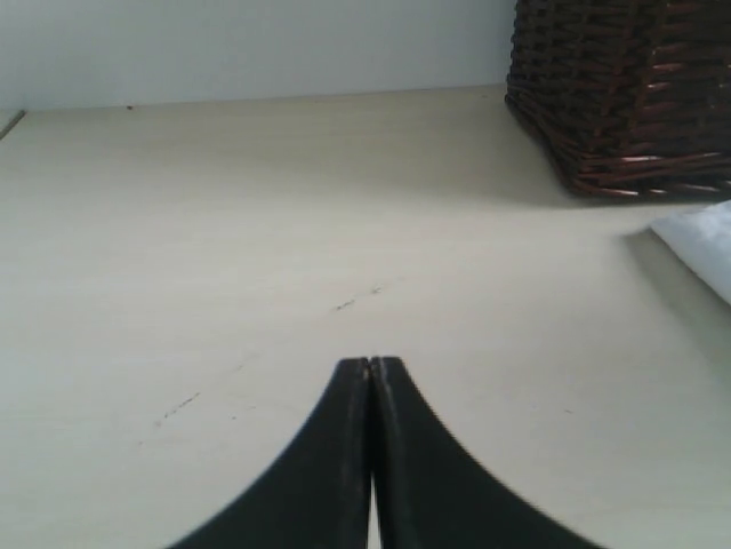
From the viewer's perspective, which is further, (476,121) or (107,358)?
(476,121)

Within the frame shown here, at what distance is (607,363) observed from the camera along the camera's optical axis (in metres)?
0.336

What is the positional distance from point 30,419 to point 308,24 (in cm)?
47.3

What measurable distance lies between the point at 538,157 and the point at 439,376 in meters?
0.290

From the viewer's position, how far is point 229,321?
37.3cm

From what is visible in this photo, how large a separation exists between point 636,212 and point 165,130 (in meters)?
0.469

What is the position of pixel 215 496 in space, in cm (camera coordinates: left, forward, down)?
(7.3, 27.8, 12.1)

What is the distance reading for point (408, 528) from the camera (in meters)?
0.061

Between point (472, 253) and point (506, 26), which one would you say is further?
point (506, 26)

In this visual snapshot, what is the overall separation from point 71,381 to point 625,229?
15.87 inches

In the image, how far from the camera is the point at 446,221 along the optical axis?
459 mm

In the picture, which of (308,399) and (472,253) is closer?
(308,399)

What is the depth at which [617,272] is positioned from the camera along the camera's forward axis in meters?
0.401

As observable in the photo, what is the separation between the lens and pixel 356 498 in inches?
2.72

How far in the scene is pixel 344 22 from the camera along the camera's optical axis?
622mm

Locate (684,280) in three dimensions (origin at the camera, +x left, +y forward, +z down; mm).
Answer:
(-222, 393, 22)

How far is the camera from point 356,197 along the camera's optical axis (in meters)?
0.491
